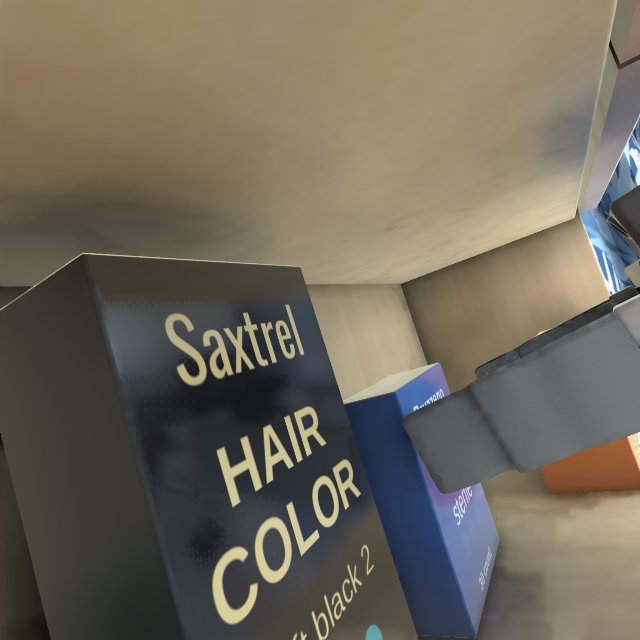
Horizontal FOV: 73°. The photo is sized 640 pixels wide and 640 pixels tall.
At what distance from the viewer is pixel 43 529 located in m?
0.10

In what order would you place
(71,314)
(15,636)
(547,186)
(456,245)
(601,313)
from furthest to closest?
(456,245)
(547,186)
(601,313)
(15,636)
(71,314)

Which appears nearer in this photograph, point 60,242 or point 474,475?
point 60,242

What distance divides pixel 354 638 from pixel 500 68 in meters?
0.15

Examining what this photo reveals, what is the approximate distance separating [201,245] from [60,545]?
0.10 m

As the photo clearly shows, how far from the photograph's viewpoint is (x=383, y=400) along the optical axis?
0.18 metres

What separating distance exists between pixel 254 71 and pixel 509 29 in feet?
0.17

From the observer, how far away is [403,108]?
4.10 inches

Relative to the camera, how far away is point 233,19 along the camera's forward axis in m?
0.06

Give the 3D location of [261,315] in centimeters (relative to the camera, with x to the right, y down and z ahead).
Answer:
(-1.7, -0.1, 12.3)

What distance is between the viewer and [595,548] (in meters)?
0.20

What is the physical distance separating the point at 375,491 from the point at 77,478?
12.7 centimetres

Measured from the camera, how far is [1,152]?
7.6 cm

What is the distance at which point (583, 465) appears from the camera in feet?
0.83

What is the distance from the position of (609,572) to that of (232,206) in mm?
210

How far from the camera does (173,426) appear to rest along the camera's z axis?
0.09 metres

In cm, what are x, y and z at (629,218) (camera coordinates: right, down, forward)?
(10.5, -3.4, 14.6)

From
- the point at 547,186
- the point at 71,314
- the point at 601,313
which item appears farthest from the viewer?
the point at 547,186

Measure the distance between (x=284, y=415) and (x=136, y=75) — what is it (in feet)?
0.28

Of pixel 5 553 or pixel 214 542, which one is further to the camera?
pixel 5 553

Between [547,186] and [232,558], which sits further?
[547,186]

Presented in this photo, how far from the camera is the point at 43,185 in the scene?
0.293 ft

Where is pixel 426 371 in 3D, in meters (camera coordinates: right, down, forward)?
(0.054, 0.026, 0.218)
